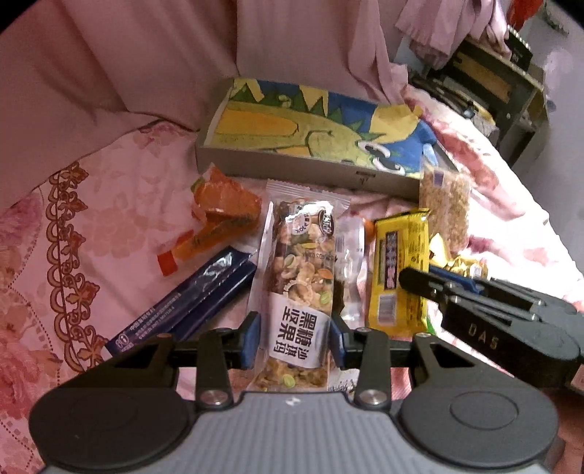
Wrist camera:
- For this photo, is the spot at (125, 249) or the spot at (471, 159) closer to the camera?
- the spot at (125, 249)
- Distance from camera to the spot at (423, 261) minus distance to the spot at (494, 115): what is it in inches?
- roughly -15.3 inches
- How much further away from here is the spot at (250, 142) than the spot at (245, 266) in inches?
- roughly 4.4 inches
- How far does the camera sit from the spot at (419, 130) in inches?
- roughly 16.5 inches
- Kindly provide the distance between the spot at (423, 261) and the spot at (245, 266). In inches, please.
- roughly 5.6 inches
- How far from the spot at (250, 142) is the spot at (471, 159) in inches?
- roughly 15.1 inches
